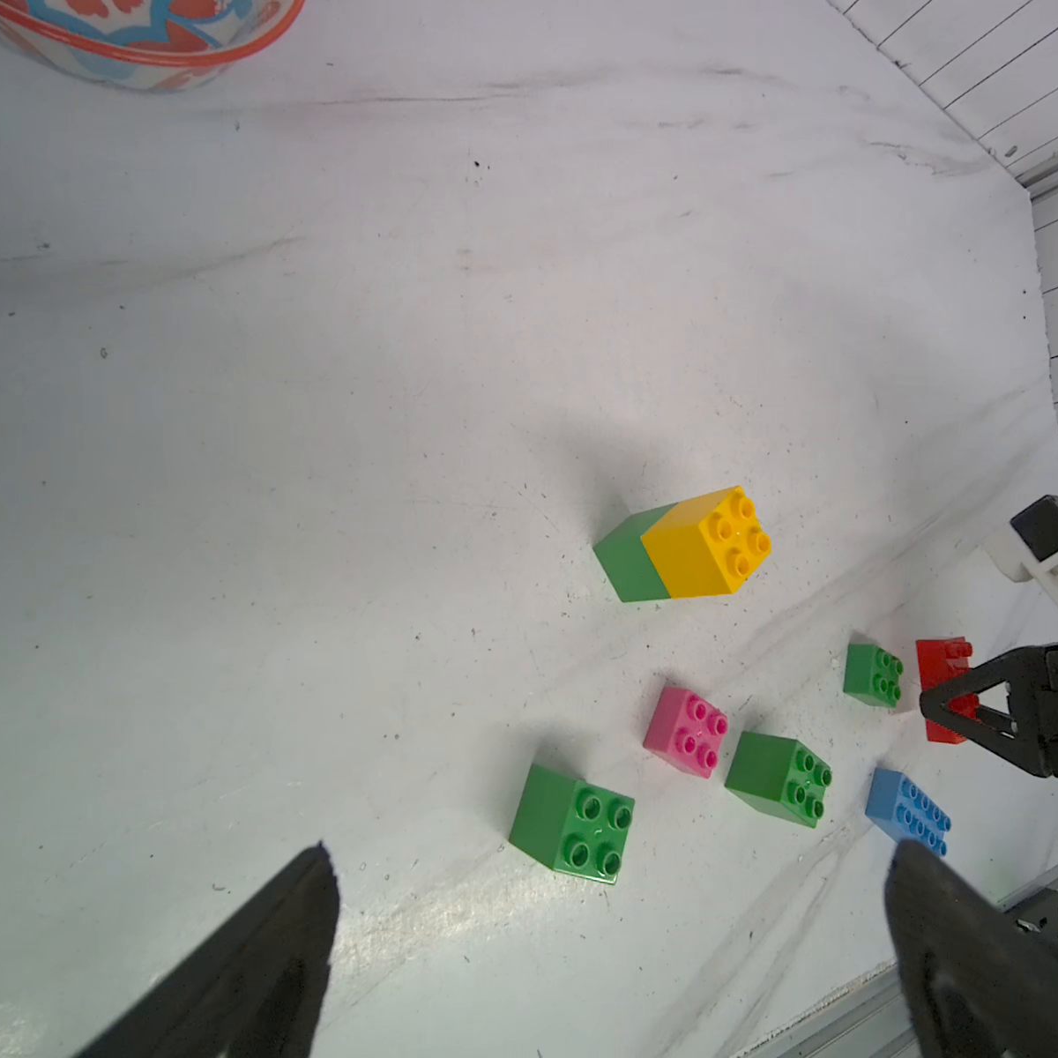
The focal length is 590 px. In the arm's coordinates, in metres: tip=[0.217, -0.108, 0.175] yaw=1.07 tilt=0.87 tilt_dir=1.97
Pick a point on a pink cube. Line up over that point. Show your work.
Pink cube: pixel (690, 725)
Going straight down, the gripper lands at: (337, 741)
Gap right in the picture ≈ 0.162 m
Gap up in the picture ≈ -0.004 m
Picture right, in the arm's axes = (cos(yaw), sin(yaw)) = (cos(1.07), sin(1.07)) = (0.480, 0.877)
Picture up, in the arm's axes = (-sin(yaw), cos(yaw)) = (-0.877, 0.480)
Move = gap right × picture right + gap up × picture up = 0.162 × (0.480, 0.877) + (-0.004) × (-0.877, 0.480) = (0.081, 0.140) m
New position = tip + move = (0.217, -0.108) + (0.081, 0.140) = (0.298, 0.032) m
Length of the move = √(0.081² + 0.140²) = 0.162 m
Lined up to begin with (within 0.02 m)? 0.162 ≥ 0.02, so no
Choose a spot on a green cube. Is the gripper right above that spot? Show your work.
Green cube: pixel (572, 821)
Going straight down, the gripper lands at: (337, 741)
Gap right in the picture ≈ 0.079 m
Gap up in the picture ≈ -0.030 m
Picture right, in the arm's axes = (cos(yaw), sin(yaw)) = (cos(1.07), sin(1.07)) = (0.480, 0.877)
Picture up, in the arm's axes = (-sin(yaw), cos(yaw)) = (-0.877, 0.480)
Move = gap right × picture right + gap up × picture up = 0.079 × (0.480, 0.877) + (-0.030) × (-0.877, 0.480) = (0.064, 0.055) m
New position = tip + move = (0.217, -0.108) + (0.064, 0.055) = (0.281, -0.053) m
Length of the move = √(0.064² + 0.055²) = 0.084 m
Lined up (within 0.02 m)? 0.084 ≥ 0.02, so no
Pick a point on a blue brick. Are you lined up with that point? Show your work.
Blue brick: pixel (902, 809)
Going straight down, the gripper lands at: (337, 741)
Gap right in the picture ≈ 0.344 m
Gap up in the picture ≈ -0.067 m
Picture right, in the arm's axes = (cos(yaw), sin(yaw)) = (cos(1.07), sin(1.07)) = (0.480, 0.877)
Picture up, in the arm's axes = (-sin(yaw), cos(yaw)) = (-0.877, 0.480)
Move = gap right × picture right + gap up × picture up = 0.344 × (0.480, 0.877) + (-0.067) × (-0.877, 0.480) = (0.224, 0.270) m
New position = tip + move = (0.217, -0.108) + (0.224, 0.270) = (0.441, 0.162) m
Length of the move = √(0.224² + 0.270²) = 0.351 m
Lined up (within 0.02 m)? 0.351 ≥ 0.02, so no
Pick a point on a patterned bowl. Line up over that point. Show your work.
Patterned bowl: pixel (184, 53)
Going straight down, the gripper lands at: (337, 741)
Gap right in the picture ≈ -0.069 m
Gap up in the picture ≈ 0.206 m
Picture right, in the arm's axes = (cos(yaw), sin(yaw)) = (cos(1.07), sin(1.07)) = (0.480, 0.877)
Picture up, in the arm's axes = (-sin(yaw), cos(yaw)) = (-0.877, 0.480)
Move = gap right × picture right + gap up × picture up = -0.069 × (0.480, 0.877) + 0.206 × (-0.877, 0.480) = (-0.214, 0.038) m
New position = tip + move = (0.217, -0.108) + (-0.214, 0.038) = (0.003, -0.070) m
Length of the move = √((-0.214)² + 0.038²) = 0.217 m
Lined up to begin with (within 0.02 m)? 0.217 ≥ 0.02, so no
